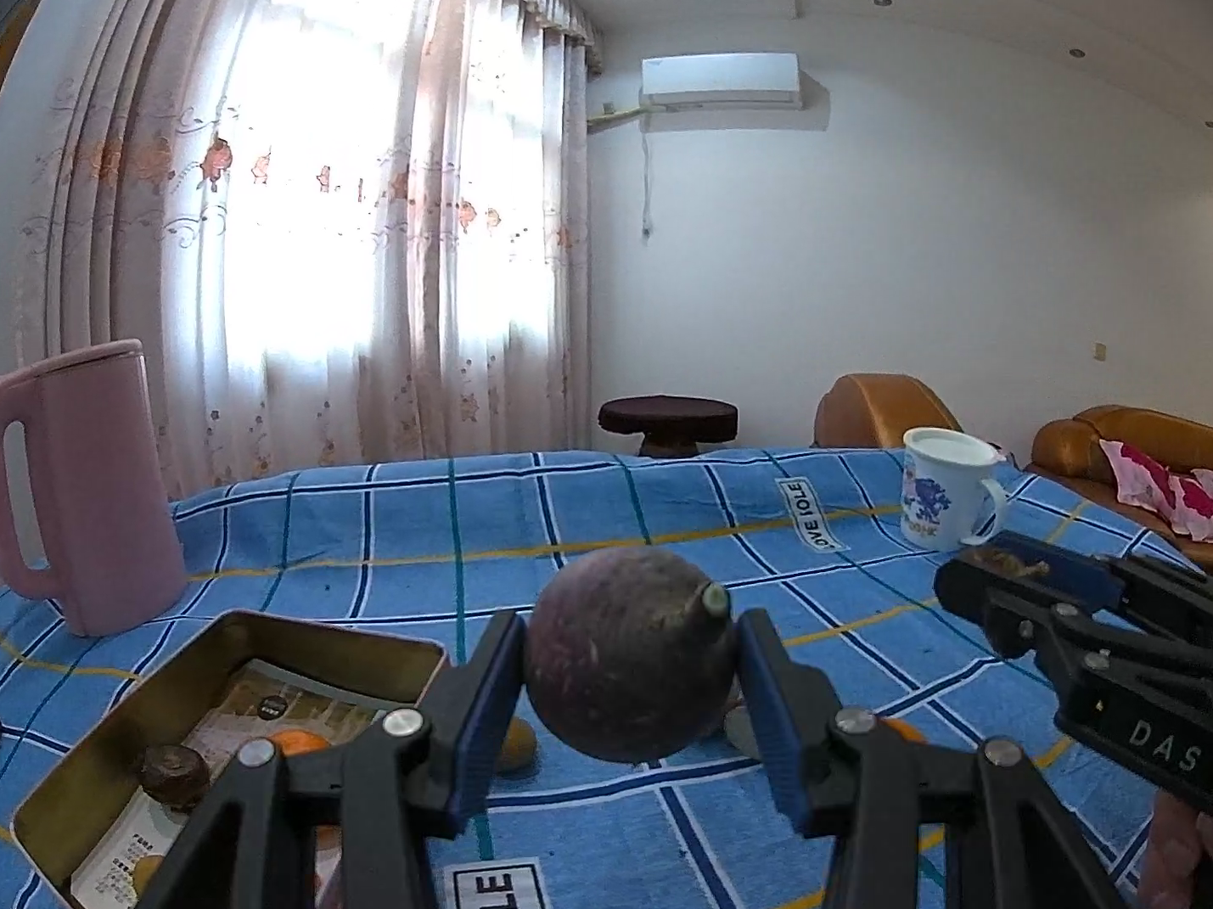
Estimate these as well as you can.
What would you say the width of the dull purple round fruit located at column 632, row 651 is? 45 mm, roughly.
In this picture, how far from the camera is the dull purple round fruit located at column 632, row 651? About 97 mm.
